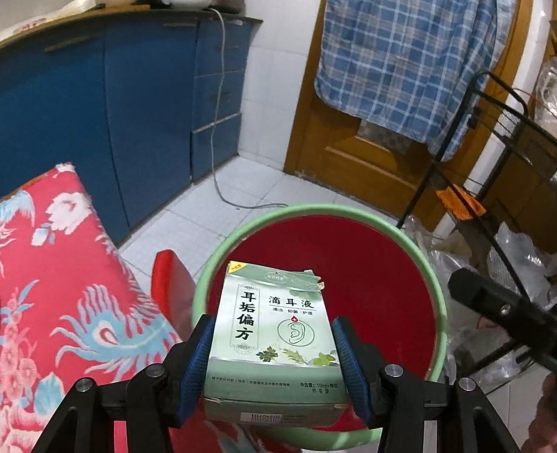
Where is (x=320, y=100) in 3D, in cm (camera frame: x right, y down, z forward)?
(19.2, -58.5, 108.1)

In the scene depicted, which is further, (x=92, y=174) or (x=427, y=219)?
(x=427, y=219)

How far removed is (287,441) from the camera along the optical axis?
12.4cm

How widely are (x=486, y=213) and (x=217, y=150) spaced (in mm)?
1139

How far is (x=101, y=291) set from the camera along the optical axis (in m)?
0.147

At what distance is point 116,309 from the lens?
14.0 centimetres

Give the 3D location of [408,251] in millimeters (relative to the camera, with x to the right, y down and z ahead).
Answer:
(147, 26, 263)

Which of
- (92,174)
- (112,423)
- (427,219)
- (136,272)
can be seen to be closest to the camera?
(112,423)

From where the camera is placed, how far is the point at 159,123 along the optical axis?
0.779 meters

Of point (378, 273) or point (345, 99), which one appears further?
point (345, 99)

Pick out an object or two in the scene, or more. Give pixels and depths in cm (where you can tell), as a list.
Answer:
- red floral cloth (54, 285)
- green medicine carton (273, 335): 10.5 cm
- green-rimmed red plastic bin (366, 269): 31.4 cm

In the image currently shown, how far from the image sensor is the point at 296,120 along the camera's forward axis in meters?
1.178

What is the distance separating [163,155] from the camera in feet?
2.882

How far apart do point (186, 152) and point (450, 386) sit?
1.101 metres

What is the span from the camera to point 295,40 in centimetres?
94.3

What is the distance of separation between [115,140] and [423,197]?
1.307 metres

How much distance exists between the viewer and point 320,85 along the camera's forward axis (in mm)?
966

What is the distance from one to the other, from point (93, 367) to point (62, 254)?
0.360 feet
